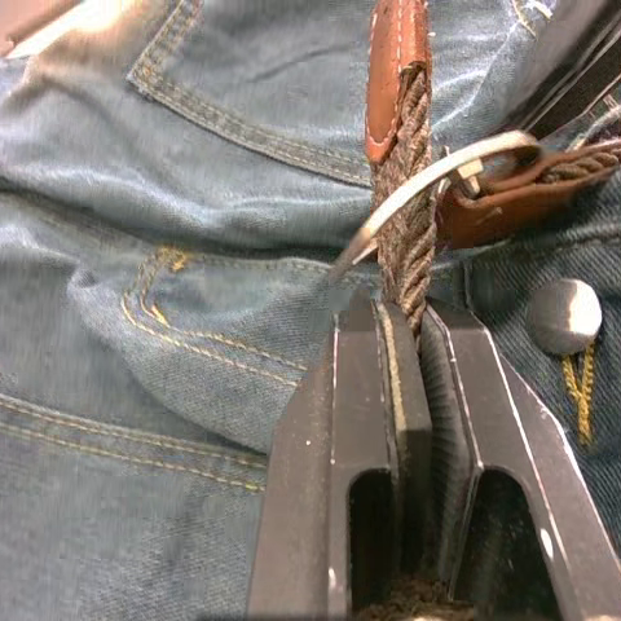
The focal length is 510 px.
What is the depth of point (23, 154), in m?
0.22
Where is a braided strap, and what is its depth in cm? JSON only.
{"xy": [406, 220], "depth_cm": 8.6}
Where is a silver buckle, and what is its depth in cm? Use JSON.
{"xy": [474, 155], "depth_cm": 8.8}
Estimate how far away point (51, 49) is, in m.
0.23
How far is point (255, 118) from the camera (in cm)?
22.0
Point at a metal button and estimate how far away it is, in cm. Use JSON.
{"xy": [566, 315], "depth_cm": 9.2}
